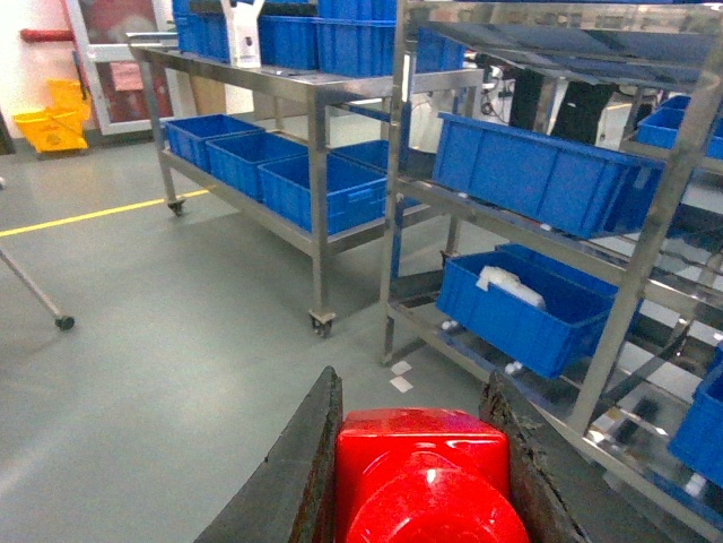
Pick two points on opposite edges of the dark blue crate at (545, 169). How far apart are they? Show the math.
Physical size ≈ 17.5 cm
Endpoints: (534, 218), (553, 137)
Apparent size = sqrt((553 - 534)^2 + (218 - 137)^2) = 83 px
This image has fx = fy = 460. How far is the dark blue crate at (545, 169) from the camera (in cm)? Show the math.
Depth = focal length * physical size / apparent size = 460 * 17.5 / 83 = 97.0 cm
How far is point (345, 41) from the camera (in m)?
1.500
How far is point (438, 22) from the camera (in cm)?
96.4
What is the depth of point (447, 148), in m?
1.151
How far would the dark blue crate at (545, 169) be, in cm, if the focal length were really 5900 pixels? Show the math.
Depth = focal length * physical size / apparent size = 5900 * 17.5 / 83 = 1244.0 cm
